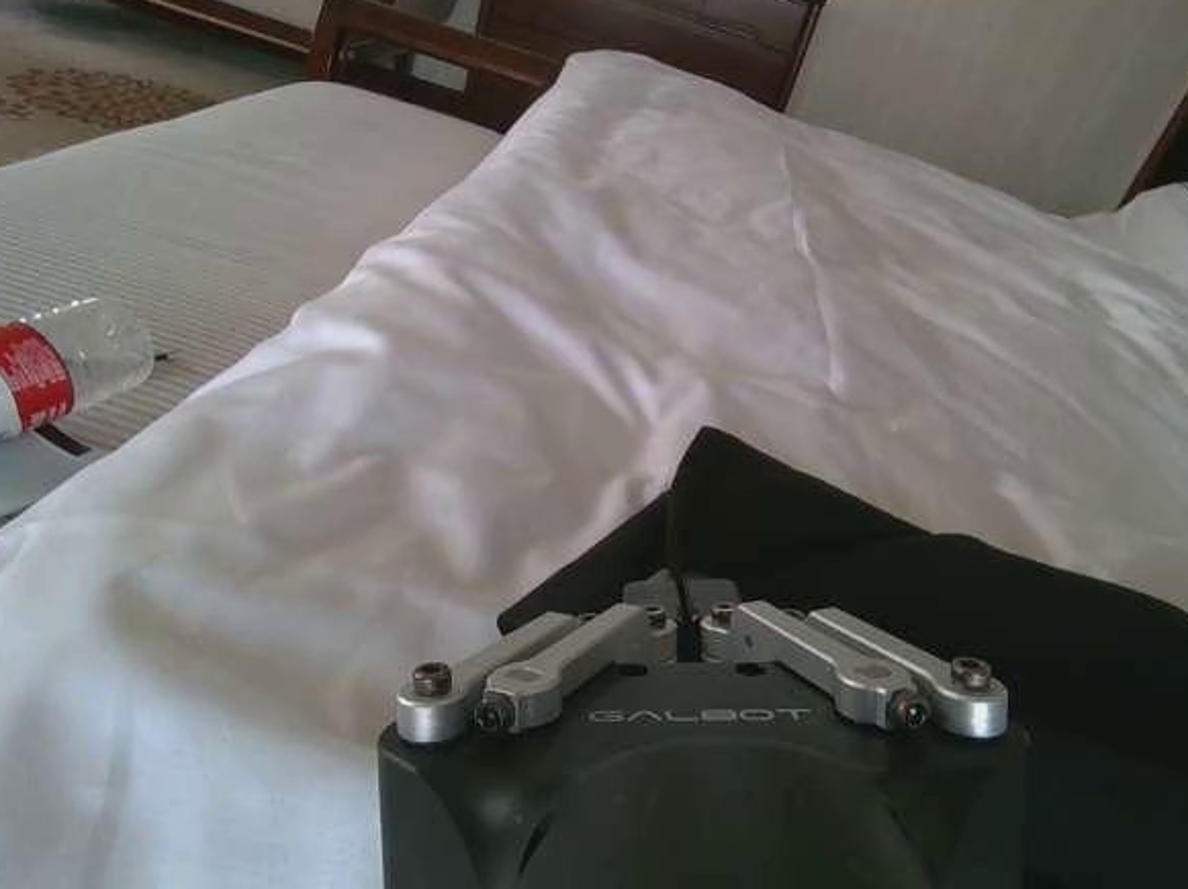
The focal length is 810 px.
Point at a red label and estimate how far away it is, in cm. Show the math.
Pixel: (35, 372)
Opposite edges: (2, 328), (57, 417)
Size in the image = √((57 - 2)² + (417 - 328)²) = 105 px
Physical size ≈ 5.8 cm
Depth = focal length × physical size / size in the image = 810 × 5.8 / 105 = 44.7 cm
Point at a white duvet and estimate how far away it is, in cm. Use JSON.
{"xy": [671, 260], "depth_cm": 57.7}
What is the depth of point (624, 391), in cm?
39.9
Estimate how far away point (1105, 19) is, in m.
3.135
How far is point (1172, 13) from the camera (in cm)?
311.2
